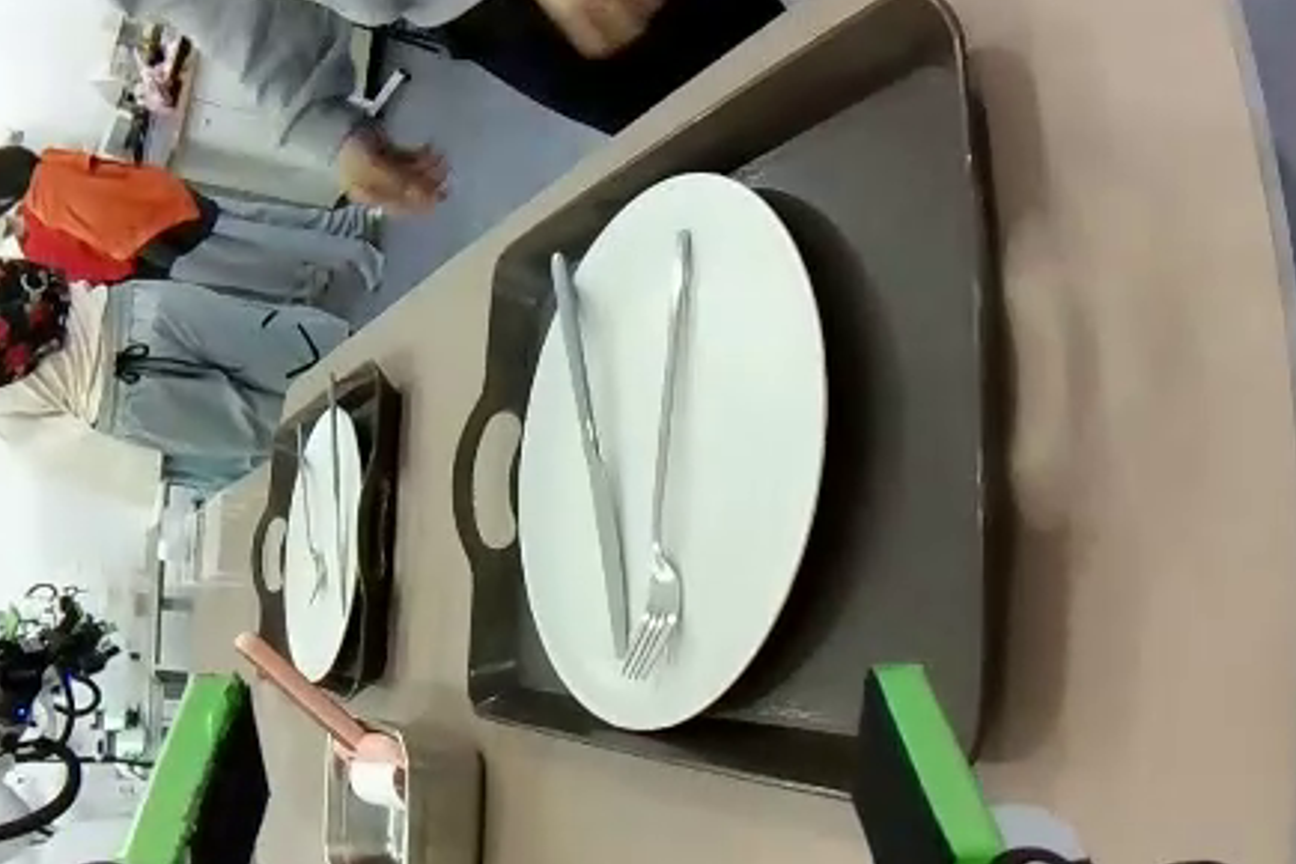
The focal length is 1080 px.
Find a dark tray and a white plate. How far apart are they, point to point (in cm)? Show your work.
Dark tray: pixel (859, 138), depth: about 43.5 cm
White plate: pixel (752, 391), depth: about 45.0 cm
Difference across the image: about 11.6 cm
Depth difference = 45.0 - 43.5 = 1.5 cm
Total distance = sqrt(difference across the image^2 + depth difference^2) = sqrt(11.6^2 + 1.5^2) = 11.7 cm
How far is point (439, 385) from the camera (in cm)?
83.1
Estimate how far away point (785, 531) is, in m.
0.410
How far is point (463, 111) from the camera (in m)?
3.447
